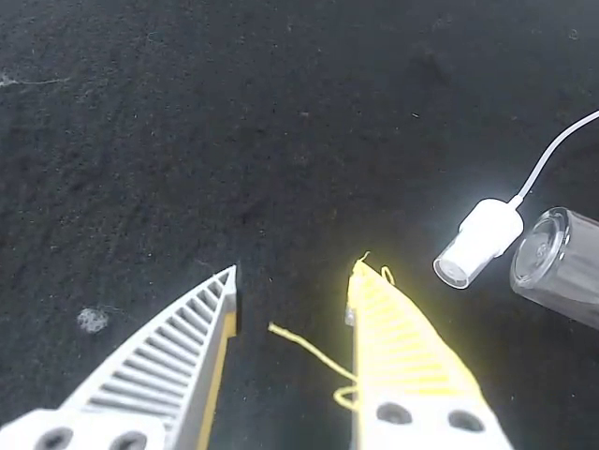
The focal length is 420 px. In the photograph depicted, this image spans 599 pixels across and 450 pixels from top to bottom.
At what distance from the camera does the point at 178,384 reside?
82 millimetres

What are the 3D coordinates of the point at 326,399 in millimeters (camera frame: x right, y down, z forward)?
(15, 70, 166)

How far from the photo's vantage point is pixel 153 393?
78 mm

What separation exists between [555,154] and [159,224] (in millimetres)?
218

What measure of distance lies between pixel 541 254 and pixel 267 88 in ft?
0.54

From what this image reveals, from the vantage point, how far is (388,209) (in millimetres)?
212

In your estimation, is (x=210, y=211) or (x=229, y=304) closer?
(x=229, y=304)

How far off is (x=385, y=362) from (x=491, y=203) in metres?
0.13

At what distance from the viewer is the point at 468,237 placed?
193 millimetres

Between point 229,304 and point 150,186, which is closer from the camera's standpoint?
point 229,304

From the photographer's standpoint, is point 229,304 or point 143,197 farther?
point 143,197

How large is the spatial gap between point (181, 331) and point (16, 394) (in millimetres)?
106

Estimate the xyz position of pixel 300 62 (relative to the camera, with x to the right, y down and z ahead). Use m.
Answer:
(0.008, -0.096, 0.262)

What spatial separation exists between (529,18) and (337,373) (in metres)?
0.29

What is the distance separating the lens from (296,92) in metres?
0.25

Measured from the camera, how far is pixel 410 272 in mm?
196

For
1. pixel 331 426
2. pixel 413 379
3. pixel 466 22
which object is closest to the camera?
pixel 413 379

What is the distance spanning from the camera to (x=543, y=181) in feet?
0.75

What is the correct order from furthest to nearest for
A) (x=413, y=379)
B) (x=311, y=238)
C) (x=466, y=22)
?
(x=466, y=22) → (x=311, y=238) → (x=413, y=379)

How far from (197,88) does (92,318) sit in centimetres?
13.7

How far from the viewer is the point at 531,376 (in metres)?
0.18

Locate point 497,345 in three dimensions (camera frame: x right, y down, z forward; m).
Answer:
(0.088, 0.053, 0.182)

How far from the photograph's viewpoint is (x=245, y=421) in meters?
0.16
